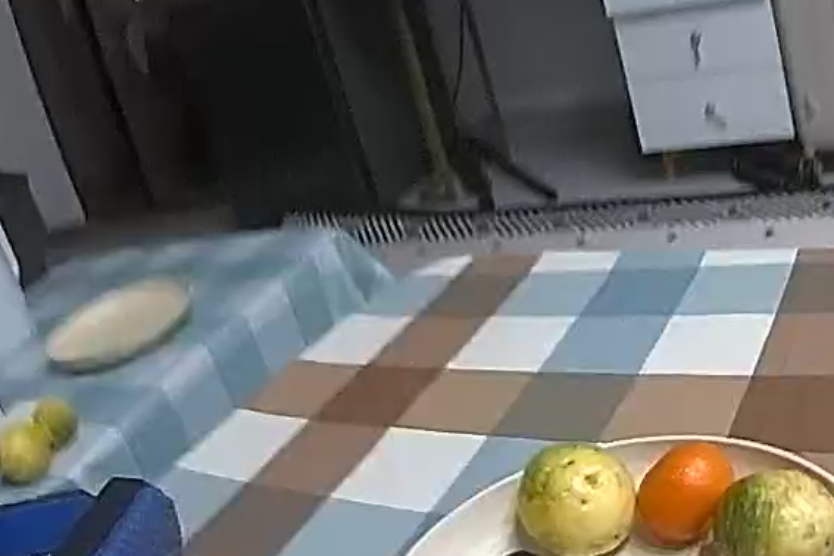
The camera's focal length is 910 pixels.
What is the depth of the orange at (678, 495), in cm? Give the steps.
True size ≈ 4.3 cm
Endpoints: (655, 538), (707, 445)
Size in pixels = √((707 − 655)² + (538 − 445)²) = 107 px
Distance = focal length × true size ÷ size in pixels = 910 × 4.3 ÷ 107 = 36.6 cm
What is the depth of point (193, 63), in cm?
233.9
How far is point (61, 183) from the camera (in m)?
2.917
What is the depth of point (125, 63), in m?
2.528
